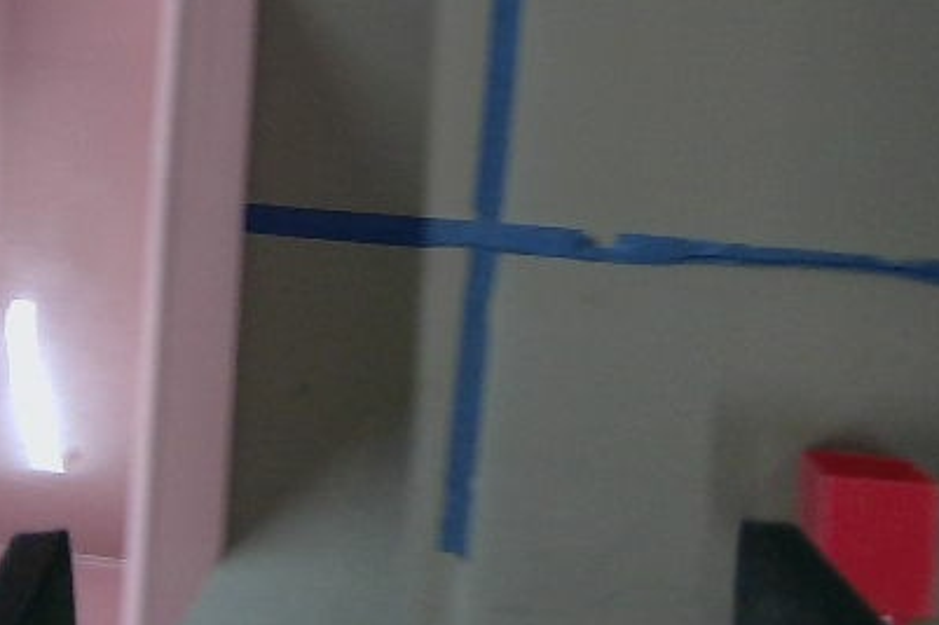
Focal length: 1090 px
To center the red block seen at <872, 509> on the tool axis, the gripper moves 5.8 inches to the right and 2.4 inches down.
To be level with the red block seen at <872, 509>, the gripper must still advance 5.9 inches.
